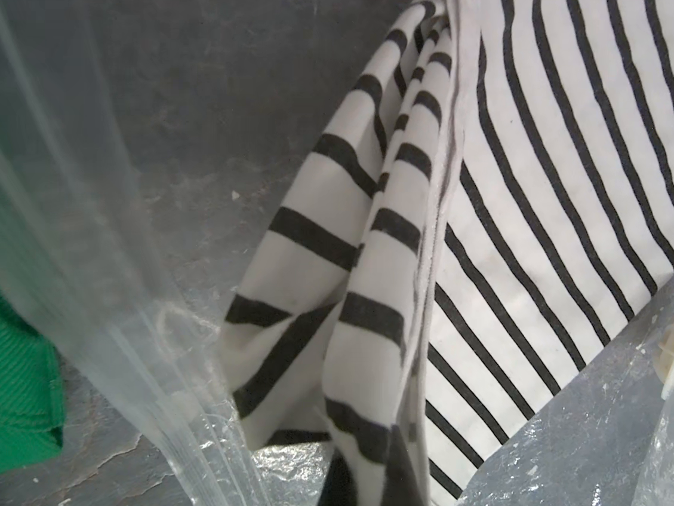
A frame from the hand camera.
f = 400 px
- How far into the scene is the spot at pixel 98,364, counting from the camera in centimetres? Leave out the unit.
= 15.3
- Relative to the camera, is the spot at pixel 495,211 farther off than the spot at pixel 631,422?
= No
- How far apart are the spot at pixel 433,306 and the spot at pixel 611,218 in real space, point to point in centimetres? Leave out the unit.
= 8.9
- Pick the farther one: the spot at pixel 553,392 or the spot at pixel 433,306.
= spot at pixel 553,392
- What's the length of the vector from the spot at pixel 579,304 to the spot at pixel 631,422 in centimetres? Leave out the unit.
= 13.4
- How far is the spot at pixel 579,304 from where the picture was taken in centimetres? Leave out the unit.
= 17.3
